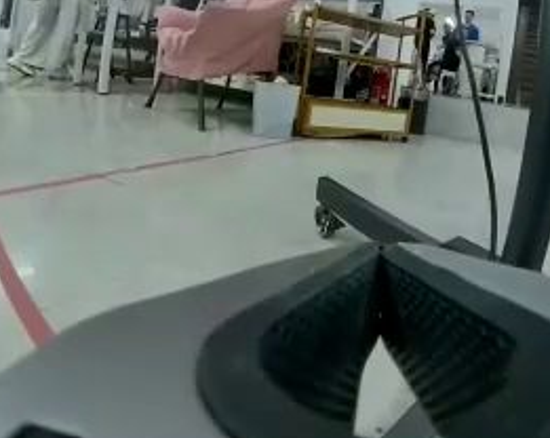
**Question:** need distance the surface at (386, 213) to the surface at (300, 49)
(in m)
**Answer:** About 1.44 meters, straight-line.

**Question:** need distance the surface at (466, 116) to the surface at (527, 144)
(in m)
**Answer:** About 2.09 meters, straight-line.

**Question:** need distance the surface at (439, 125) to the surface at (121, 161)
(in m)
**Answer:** About 2.03 meters, straight-line.

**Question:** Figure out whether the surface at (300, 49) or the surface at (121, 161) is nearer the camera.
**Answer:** The surface at (121, 161), I think.

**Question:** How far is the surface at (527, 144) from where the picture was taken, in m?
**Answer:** Its depth is about 0.26 meters.

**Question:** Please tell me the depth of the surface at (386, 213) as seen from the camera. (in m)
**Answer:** I'd say 0.54 meters.

